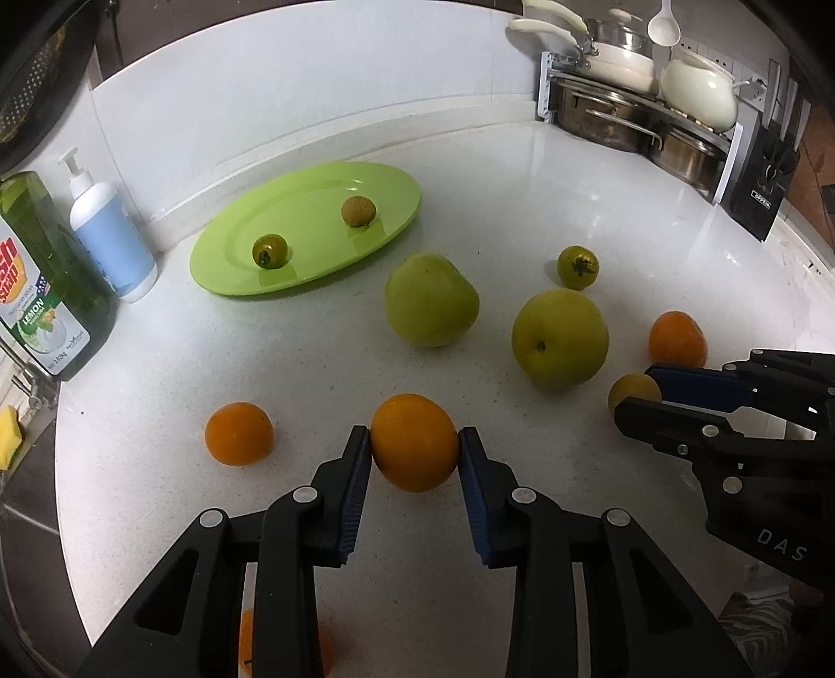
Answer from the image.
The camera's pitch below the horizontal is 51 degrees.
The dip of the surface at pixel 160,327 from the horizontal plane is 0 degrees.
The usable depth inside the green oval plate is 0.6 inches.
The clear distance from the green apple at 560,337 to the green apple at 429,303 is 0.8 inches.
